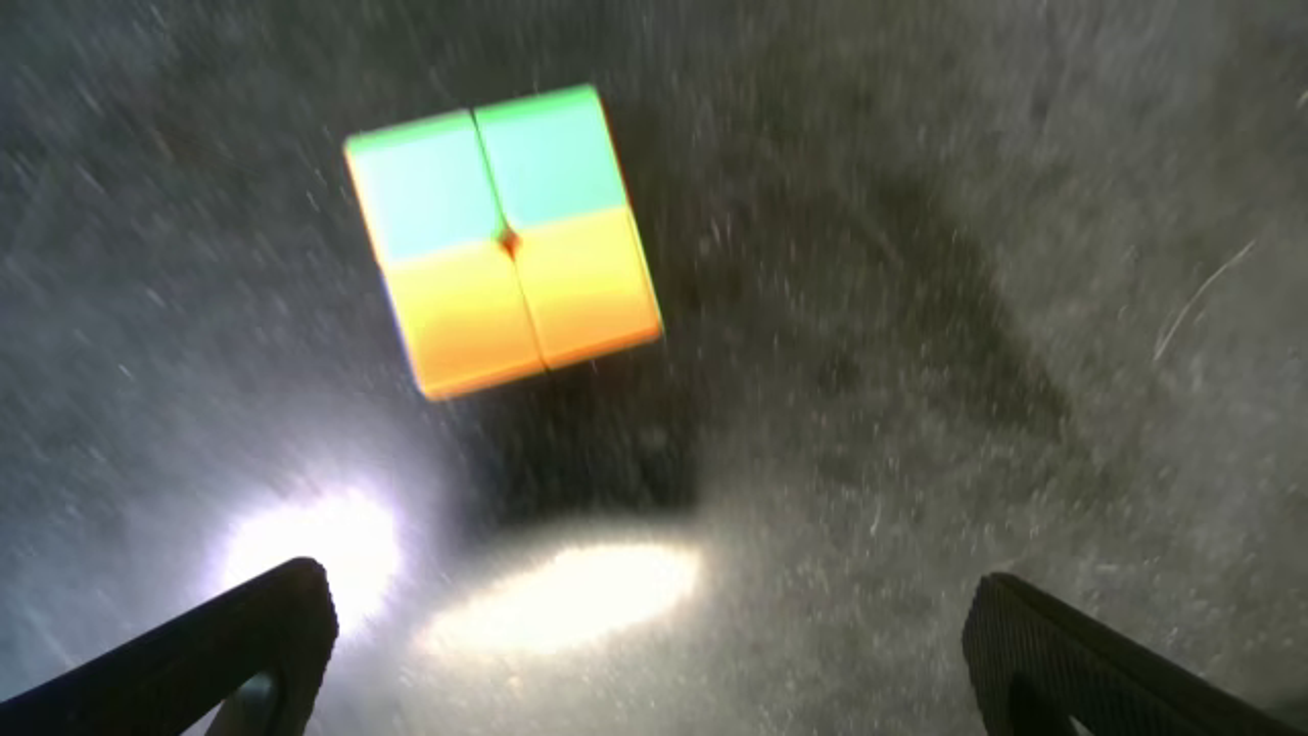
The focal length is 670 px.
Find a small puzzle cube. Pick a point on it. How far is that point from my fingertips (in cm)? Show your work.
Where the fingertips would meet: pixel (653, 612), depth ≈ 9.7 cm
Small puzzle cube: pixel (493, 193), depth ≈ 13.0 cm
Forward = object depth − fingertip depth = 13.0 − 9.7 = 3.3 cm
Right of the fingertips ≈ -3.1 cm
Down from the fingertips ≈ -7.0 cm
Total distance = √(forward² + right² + down²) = √(3.3² + (-3.1)² + (-7.0)²) = 8.3 cm
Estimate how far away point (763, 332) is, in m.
0.190
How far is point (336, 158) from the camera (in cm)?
17.3
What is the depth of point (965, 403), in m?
0.200
